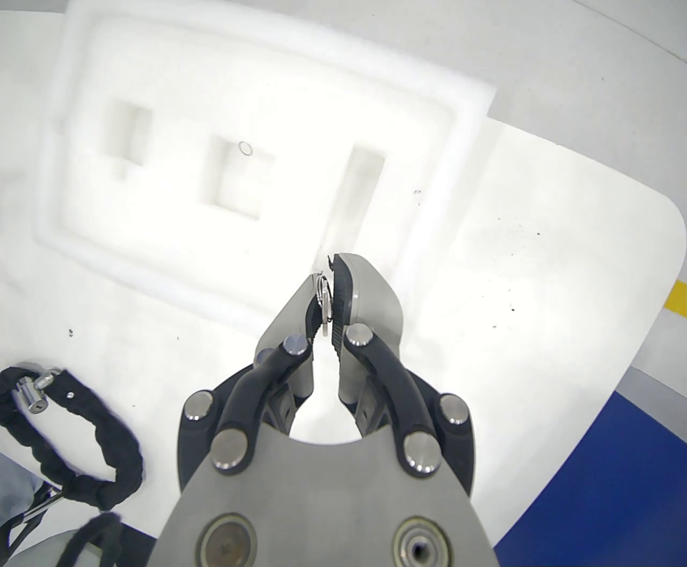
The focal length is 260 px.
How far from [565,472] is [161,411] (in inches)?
16.94

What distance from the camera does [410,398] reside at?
0.068 meters

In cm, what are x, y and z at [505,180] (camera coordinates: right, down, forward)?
(13.2, -7.0, 19.0)

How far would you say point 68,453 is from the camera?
30.8 cm

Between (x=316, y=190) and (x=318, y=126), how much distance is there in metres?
0.041

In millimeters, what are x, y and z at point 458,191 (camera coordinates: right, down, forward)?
(97, -63, 195)

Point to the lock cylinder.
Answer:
(33, 395)

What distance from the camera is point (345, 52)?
0.148m

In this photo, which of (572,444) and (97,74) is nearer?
(97,74)

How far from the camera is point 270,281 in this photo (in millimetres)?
192

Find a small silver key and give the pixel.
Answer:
(323, 305)

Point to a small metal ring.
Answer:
(245, 148)

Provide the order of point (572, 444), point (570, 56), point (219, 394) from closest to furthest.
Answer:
point (219, 394)
point (570, 56)
point (572, 444)

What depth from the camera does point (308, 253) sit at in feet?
0.613

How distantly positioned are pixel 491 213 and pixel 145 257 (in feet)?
0.894

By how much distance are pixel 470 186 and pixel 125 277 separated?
0.319m

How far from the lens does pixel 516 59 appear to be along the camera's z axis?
176 mm

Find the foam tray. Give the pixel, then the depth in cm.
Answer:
(269, 80), 15.9 cm

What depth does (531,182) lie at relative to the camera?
0.616ft

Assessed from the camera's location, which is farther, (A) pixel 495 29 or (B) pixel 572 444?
(B) pixel 572 444

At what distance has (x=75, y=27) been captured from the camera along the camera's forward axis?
0.155 metres
